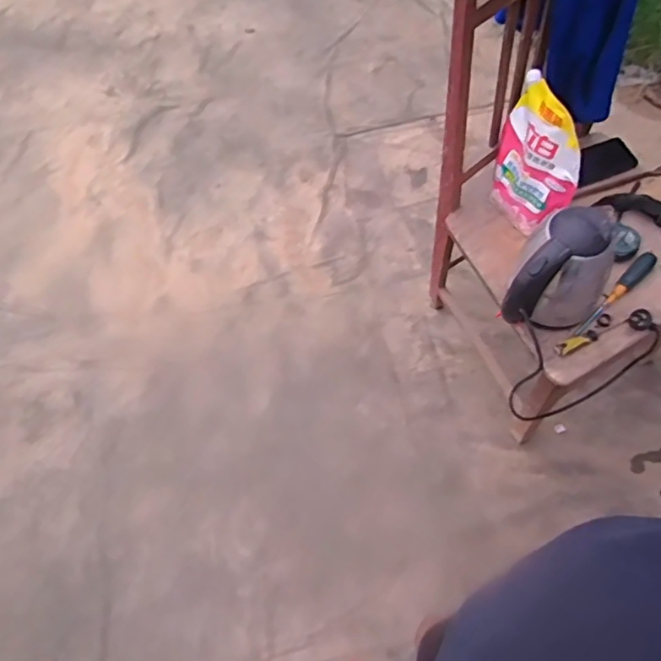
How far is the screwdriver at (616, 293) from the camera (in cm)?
101.4
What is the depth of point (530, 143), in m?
0.967
